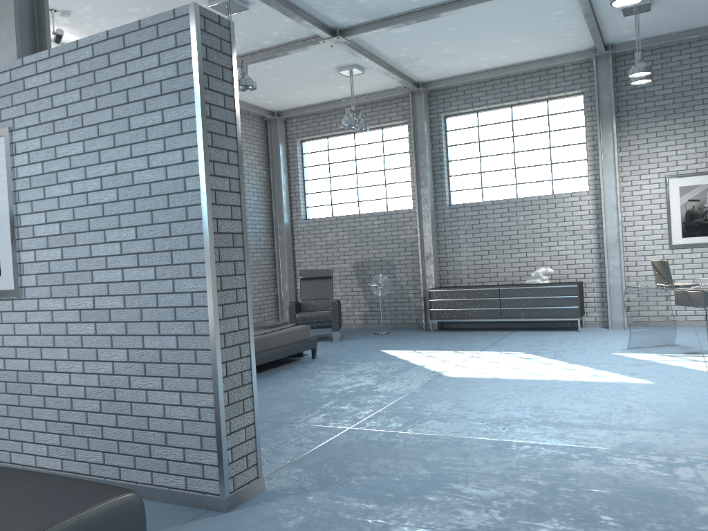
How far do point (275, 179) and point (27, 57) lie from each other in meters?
7.74

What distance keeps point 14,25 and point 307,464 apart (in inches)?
124

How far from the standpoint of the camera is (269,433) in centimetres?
437

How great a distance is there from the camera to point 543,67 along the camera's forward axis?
907cm

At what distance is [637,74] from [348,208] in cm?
533

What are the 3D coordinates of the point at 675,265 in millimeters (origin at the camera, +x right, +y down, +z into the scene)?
(4480, -5, 8554)

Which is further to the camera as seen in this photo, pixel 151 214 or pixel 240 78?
pixel 240 78

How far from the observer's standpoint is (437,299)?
962 cm

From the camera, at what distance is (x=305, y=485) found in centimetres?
331

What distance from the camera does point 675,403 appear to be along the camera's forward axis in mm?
4517

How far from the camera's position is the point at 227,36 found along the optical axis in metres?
3.21

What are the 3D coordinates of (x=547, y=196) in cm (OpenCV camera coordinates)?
(294, -104, 930)

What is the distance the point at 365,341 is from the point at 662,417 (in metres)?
5.19

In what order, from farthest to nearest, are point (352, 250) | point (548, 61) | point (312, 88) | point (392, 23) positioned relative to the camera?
point (352, 250)
point (312, 88)
point (548, 61)
point (392, 23)

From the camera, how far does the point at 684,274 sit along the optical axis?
8.50 metres

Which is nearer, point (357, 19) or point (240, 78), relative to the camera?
point (240, 78)

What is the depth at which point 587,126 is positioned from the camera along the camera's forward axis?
9.01 metres

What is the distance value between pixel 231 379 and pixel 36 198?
1640mm

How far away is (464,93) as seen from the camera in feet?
32.3

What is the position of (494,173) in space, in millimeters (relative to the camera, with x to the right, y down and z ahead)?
(2251, -1473, 9859)

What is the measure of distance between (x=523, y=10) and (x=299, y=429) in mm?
5530

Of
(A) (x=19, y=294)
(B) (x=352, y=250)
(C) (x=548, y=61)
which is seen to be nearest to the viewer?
(A) (x=19, y=294)
